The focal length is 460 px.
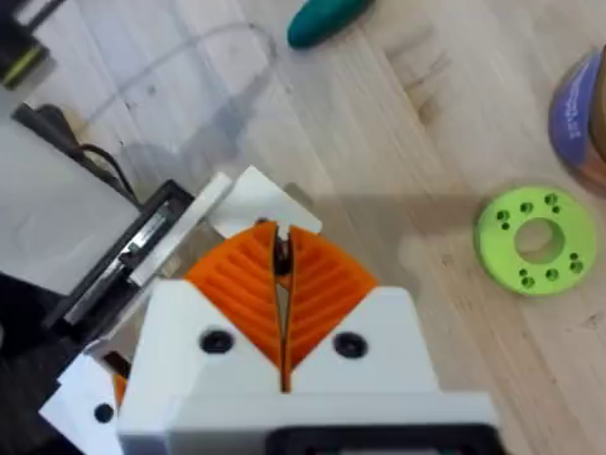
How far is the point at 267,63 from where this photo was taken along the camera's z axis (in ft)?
1.351

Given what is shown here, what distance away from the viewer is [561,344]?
40.7 centimetres

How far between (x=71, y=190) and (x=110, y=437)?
0.438ft

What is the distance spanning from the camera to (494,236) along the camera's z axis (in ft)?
1.265

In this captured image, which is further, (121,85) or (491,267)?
(121,85)

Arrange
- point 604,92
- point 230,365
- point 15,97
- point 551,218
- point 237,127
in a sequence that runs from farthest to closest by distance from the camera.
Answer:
point 237,127, point 551,218, point 604,92, point 15,97, point 230,365

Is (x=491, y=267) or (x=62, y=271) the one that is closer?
(x=62, y=271)

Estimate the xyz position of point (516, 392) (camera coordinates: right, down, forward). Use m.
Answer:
(0.183, 0.141, 0.412)

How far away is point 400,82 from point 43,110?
33.4cm

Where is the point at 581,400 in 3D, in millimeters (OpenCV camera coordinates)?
(234, 145, 408)

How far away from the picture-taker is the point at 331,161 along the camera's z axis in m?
0.412

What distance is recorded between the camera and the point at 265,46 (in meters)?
0.411

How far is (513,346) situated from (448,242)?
0.343ft

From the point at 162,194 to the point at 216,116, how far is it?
20.5 cm

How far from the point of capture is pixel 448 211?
1.333ft

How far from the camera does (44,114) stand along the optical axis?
42.3 cm

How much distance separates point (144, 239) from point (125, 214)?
1.6 cm

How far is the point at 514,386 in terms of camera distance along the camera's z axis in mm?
412

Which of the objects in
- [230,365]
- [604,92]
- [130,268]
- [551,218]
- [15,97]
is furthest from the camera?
[551,218]

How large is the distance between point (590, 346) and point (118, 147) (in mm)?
452

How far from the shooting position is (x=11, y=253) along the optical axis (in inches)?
7.35

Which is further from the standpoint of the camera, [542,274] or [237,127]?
[237,127]

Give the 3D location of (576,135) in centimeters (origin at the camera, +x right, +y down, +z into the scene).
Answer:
(19.4, -6.5, 34.2)
